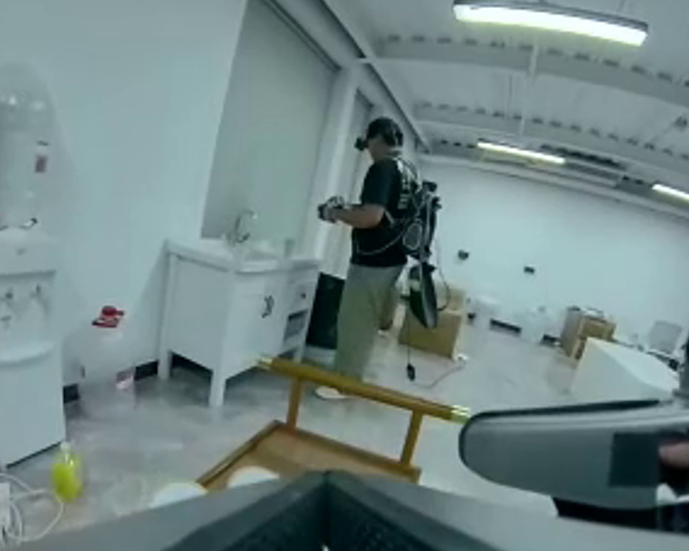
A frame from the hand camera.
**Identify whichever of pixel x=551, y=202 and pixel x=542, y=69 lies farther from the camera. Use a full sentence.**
Of pixel x=551, y=202 and pixel x=542, y=69, the camera is farther from pixel x=551, y=202.

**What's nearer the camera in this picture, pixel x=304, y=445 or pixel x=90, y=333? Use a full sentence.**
Between pixel x=304, y=445 and pixel x=90, y=333, the lens is nearest to pixel x=304, y=445.

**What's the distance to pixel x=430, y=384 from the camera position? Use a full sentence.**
The camera depth at pixel x=430, y=384 is 2.82 m.

